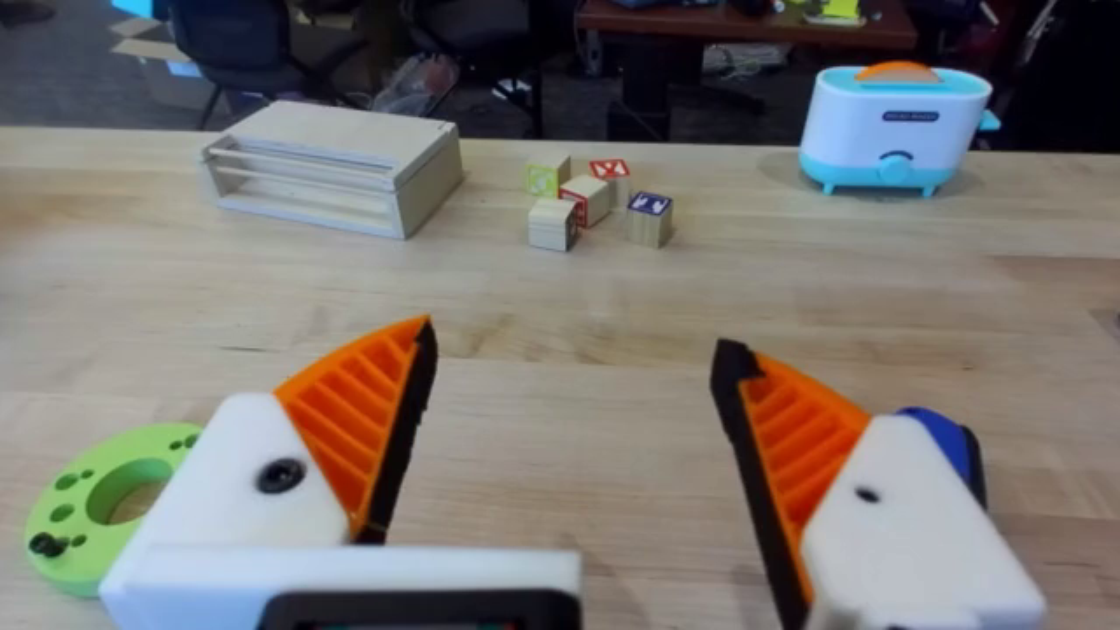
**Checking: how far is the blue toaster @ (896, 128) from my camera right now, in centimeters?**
It's about 51.1 cm away.

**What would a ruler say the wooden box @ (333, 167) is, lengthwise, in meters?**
0.207 m, roughly.

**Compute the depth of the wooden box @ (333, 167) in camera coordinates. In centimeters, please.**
The camera is 52.6 cm from the wooden box @ (333, 167).

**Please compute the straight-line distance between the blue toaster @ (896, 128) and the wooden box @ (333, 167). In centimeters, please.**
They're about 45.6 cm apart.

